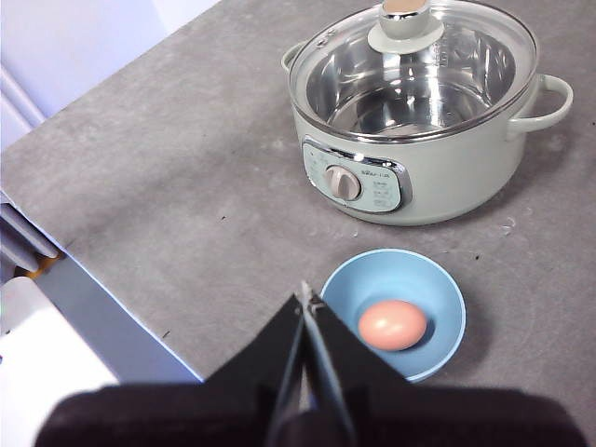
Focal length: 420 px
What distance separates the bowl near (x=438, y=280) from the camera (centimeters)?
37.0 centimeters.
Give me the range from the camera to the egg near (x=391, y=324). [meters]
0.361 meters.
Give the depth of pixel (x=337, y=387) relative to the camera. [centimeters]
7.9 centimeters.
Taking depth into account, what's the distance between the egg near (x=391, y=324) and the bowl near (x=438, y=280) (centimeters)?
5.7 centimeters.
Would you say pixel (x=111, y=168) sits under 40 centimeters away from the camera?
Nope.
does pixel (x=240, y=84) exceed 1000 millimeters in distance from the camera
Nope.
